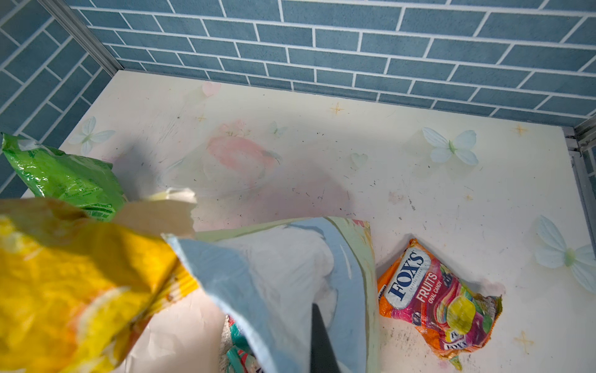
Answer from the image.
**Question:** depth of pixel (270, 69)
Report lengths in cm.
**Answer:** Roughly 52.2 cm.

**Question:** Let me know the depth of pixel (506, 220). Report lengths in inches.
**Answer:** Roughly 14.6 in.

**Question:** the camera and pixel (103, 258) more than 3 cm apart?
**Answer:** Yes.

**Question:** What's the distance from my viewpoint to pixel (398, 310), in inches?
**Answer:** Roughly 11.5 in.

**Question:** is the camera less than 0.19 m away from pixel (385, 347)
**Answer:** No.

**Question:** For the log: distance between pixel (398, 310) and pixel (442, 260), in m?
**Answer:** Roughly 0.131 m.

